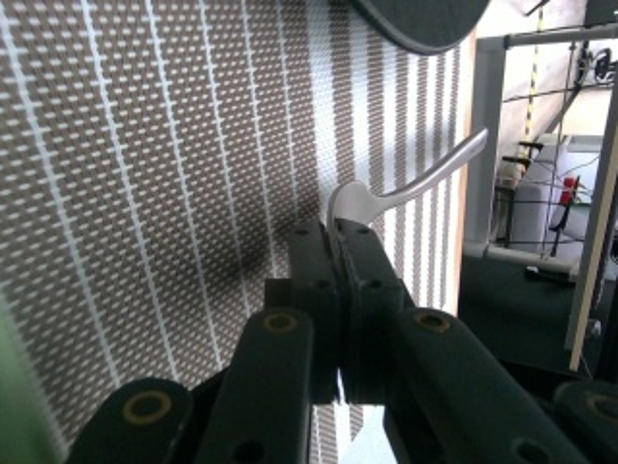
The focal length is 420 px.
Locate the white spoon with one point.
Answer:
(423,178)

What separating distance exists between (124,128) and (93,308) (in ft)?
0.108

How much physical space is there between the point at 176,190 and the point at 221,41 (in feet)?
0.109

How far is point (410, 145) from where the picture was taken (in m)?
0.183

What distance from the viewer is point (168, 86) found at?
79 millimetres

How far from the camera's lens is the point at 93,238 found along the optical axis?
7.2 centimetres

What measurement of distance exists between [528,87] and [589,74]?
1.004 meters

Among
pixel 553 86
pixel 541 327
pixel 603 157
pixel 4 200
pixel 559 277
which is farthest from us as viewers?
pixel 553 86

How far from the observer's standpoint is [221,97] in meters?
0.091

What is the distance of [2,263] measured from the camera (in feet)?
0.200

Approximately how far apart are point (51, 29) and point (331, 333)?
0.224 ft

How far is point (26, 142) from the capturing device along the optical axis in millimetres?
61

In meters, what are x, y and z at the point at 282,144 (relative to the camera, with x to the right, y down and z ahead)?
(-0.007, -0.023, 0.111)

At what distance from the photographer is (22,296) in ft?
0.210

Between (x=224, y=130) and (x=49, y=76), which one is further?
(x=224, y=130)

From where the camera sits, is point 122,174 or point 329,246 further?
point 329,246

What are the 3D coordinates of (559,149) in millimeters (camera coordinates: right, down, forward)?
(2384, -785, 4092)

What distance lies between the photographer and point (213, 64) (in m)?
0.088
